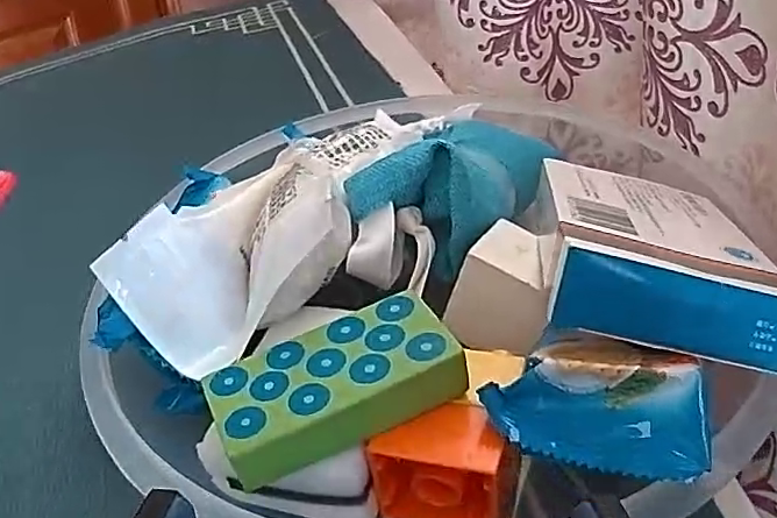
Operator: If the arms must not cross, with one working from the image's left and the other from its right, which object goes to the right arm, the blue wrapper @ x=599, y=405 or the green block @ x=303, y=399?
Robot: the blue wrapper
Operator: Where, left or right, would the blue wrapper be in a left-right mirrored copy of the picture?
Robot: left
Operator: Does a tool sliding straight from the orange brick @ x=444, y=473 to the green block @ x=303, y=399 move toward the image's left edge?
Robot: yes
